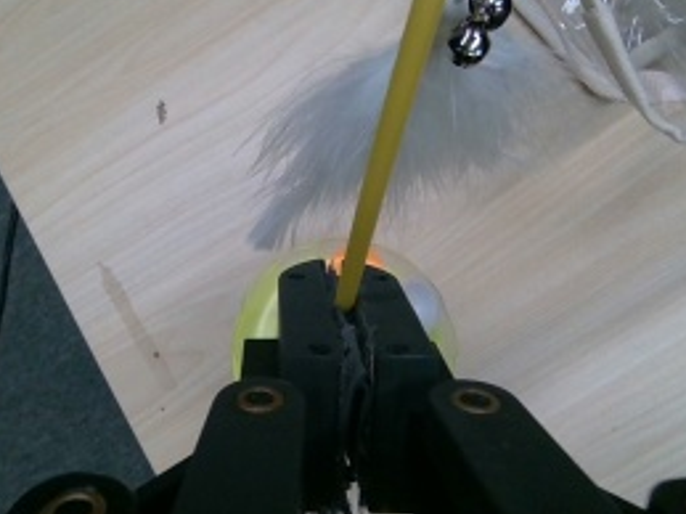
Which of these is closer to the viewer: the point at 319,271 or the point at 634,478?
The point at 319,271.
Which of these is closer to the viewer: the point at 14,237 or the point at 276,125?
The point at 276,125.
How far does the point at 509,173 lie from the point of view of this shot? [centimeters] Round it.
About 35 cm.
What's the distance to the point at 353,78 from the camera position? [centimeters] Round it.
About 36 cm.
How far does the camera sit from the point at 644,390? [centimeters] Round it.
About 33 cm.
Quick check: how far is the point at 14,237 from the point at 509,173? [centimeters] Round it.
About 97 cm.
